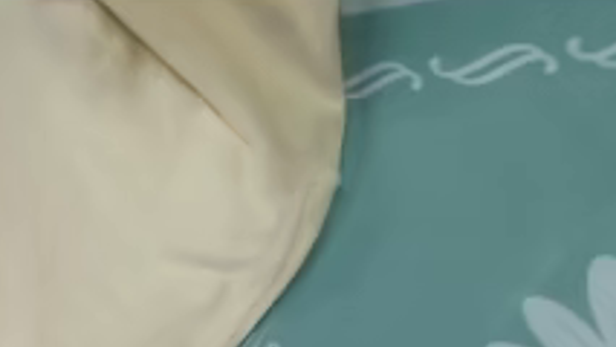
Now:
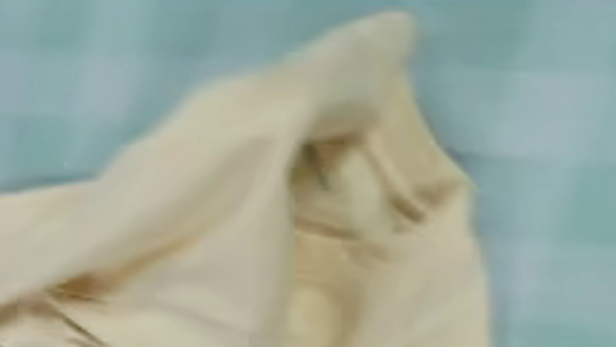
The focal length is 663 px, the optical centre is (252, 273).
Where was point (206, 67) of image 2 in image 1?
out of view
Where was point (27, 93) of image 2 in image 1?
out of view
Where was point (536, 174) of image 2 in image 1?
out of view
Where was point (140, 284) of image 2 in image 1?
out of view
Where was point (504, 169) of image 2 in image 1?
out of view
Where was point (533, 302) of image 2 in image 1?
out of view
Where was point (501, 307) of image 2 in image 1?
out of view
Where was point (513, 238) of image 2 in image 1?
out of view
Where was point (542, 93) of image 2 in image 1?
out of view
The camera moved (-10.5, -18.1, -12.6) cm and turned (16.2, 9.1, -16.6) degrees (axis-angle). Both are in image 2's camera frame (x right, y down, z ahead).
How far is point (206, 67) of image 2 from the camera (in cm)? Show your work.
In image 1: out of view, so can't triangulate
Depth ~ 35.3 cm
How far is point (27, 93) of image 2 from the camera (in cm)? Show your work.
In image 1: out of view, so can't triangulate
Depth ~ 39.2 cm
